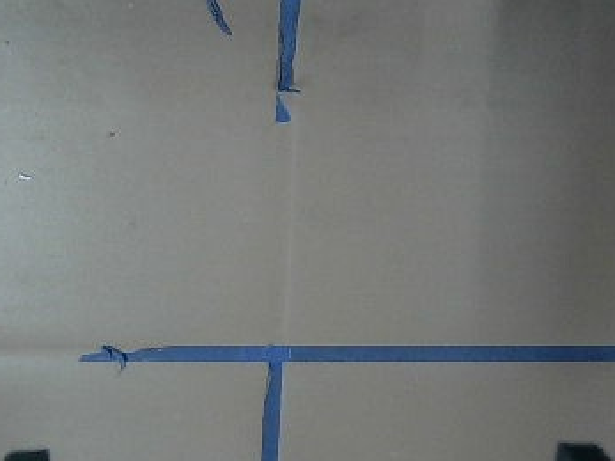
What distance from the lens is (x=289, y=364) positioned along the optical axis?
0.491 metres

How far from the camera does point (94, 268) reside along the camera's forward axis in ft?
1.504

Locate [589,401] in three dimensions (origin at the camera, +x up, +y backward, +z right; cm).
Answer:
(-10.2, -52.2, 16.9)

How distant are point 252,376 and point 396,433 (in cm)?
9.5

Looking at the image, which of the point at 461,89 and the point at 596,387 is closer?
the point at 461,89

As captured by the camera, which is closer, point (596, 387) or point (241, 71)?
point (241, 71)

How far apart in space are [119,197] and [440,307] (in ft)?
0.639

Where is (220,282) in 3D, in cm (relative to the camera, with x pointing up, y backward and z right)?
(-3.0, -47.0, -4.9)

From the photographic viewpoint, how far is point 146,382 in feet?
1.589

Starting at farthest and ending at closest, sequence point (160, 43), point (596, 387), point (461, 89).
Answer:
1. point (596, 387)
2. point (461, 89)
3. point (160, 43)

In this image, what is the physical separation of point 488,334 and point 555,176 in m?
0.100

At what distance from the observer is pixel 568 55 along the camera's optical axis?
1.479ft

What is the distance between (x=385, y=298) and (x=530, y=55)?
0.515ft

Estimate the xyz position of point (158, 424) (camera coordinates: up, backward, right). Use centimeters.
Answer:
(-11.5, -49.4, -8.9)

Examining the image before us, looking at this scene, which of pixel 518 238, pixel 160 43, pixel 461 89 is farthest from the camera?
pixel 518 238

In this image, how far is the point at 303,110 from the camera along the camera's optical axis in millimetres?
443

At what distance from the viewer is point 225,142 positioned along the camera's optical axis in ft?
1.457

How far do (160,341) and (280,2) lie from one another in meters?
0.203

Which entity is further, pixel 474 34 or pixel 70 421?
pixel 70 421

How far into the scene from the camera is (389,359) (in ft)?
1.632

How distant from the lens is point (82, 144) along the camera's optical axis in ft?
1.428

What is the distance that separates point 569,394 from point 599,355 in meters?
0.030

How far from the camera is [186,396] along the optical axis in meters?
0.490
